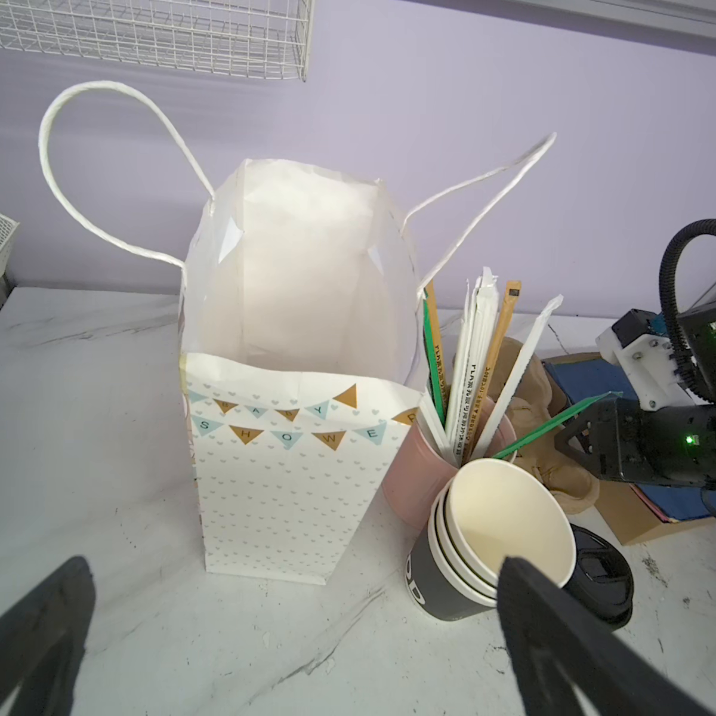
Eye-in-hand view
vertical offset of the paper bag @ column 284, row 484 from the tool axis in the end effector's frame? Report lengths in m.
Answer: Down by 0.090 m.
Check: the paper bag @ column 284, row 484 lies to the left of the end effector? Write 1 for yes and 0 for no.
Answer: 1
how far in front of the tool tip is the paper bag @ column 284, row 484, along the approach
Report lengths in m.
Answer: About 0.123 m.
